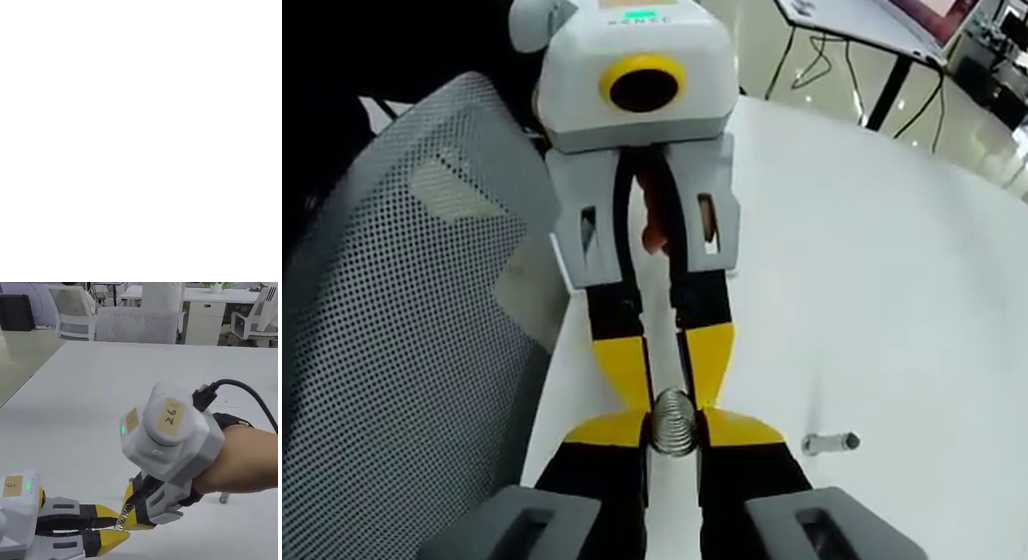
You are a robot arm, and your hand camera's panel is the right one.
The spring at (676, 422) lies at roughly 11.5 centimeters from the camera.
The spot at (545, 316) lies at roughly 27.1 centimeters from the camera.
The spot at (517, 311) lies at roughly 24.5 centimeters from the camera.
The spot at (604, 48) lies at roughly 8.0 centimeters from the camera.
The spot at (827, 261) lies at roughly 28.9 centimeters from the camera.
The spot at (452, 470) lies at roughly 17.7 centimeters from the camera.
